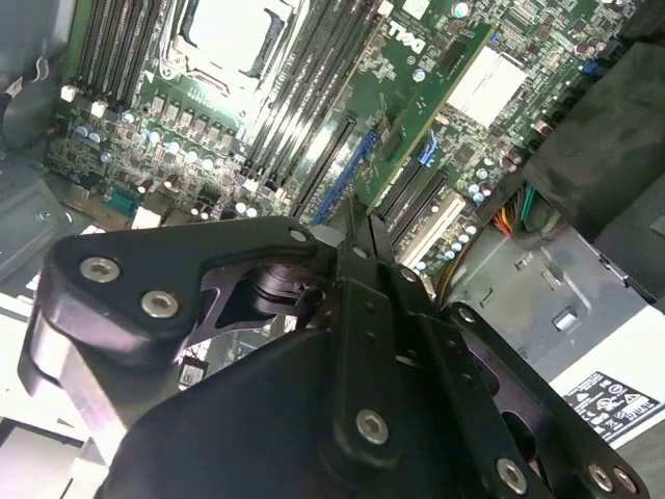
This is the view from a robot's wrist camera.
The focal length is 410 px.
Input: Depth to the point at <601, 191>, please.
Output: 0.215 m
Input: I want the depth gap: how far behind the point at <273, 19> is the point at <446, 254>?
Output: 0.087 m
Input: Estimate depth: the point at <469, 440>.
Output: 0.071 m
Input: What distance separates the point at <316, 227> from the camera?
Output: 0.141 m
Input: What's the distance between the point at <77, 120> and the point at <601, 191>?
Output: 0.342 m
